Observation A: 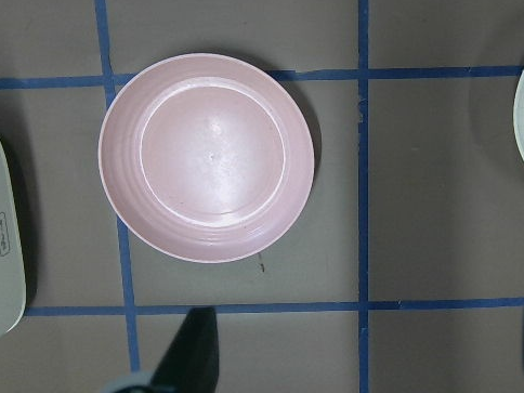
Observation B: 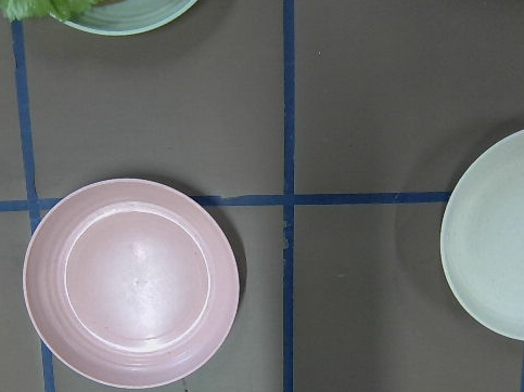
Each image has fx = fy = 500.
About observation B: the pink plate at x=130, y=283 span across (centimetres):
21
